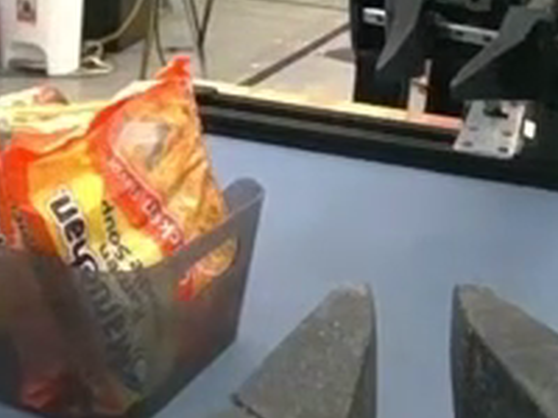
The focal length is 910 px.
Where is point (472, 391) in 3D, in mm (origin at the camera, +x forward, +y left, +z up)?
(92, -20, -19)

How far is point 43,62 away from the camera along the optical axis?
4193 mm

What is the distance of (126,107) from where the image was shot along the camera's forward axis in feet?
1.30

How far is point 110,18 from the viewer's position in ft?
14.45

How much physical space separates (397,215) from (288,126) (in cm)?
18.2

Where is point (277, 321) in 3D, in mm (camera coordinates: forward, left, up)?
(499, 0, -61)

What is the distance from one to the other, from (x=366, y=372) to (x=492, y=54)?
495 mm

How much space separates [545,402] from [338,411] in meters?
0.02

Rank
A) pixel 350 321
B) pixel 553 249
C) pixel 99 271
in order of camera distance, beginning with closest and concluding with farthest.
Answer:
pixel 350 321, pixel 99 271, pixel 553 249

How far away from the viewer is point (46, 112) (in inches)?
16.04

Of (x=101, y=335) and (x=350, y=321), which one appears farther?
(x=101, y=335)

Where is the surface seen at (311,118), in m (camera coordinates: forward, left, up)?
(0.844, -0.031, 0.085)

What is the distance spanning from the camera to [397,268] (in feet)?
1.88

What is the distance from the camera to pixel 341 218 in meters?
0.64

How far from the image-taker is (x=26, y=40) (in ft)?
13.70

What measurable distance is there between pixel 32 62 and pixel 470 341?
4332 mm

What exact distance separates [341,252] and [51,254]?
0.26 m

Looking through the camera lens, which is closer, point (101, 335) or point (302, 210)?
point (101, 335)

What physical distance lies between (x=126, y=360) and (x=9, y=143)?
10.3 cm

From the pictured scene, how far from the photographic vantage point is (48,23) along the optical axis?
4.10 meters

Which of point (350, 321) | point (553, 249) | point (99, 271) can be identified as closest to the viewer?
point (350, 321)

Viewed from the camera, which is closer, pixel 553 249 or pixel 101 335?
pixel 101 335

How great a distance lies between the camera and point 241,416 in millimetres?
73
